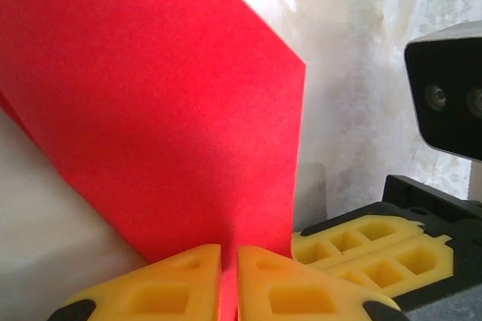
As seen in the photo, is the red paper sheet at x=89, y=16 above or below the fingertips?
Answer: Above
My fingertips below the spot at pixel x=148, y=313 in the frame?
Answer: Nope
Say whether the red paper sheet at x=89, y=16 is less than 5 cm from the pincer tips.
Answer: Nope
